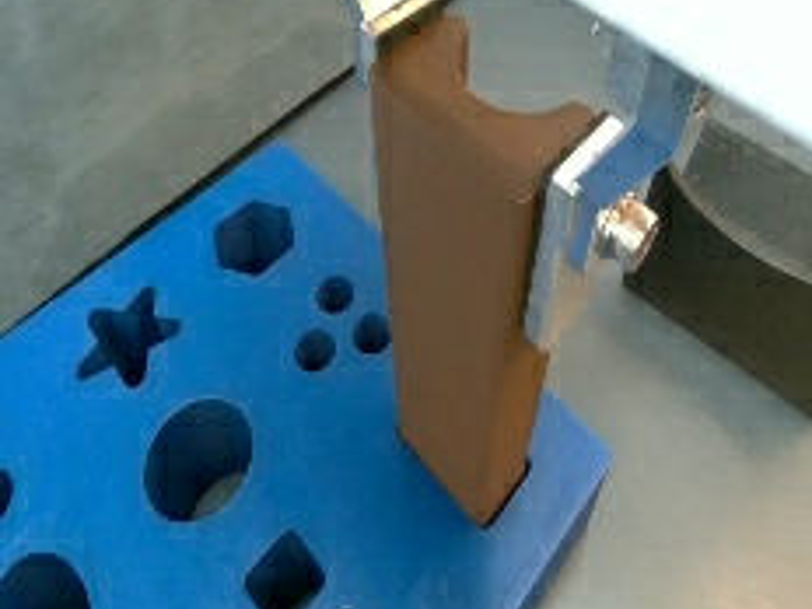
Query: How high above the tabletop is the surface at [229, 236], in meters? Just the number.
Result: 0.036
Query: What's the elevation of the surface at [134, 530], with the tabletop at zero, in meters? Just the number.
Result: 0.049
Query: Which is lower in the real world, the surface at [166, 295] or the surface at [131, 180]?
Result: surface at [131, 180]
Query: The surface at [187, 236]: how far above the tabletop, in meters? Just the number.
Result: 0.048
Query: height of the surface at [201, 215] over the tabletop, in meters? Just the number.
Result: 0.047
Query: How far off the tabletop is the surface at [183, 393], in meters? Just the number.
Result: 0.049
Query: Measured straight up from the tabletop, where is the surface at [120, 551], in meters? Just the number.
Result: 0.048
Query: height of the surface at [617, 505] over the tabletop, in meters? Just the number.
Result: 0.000
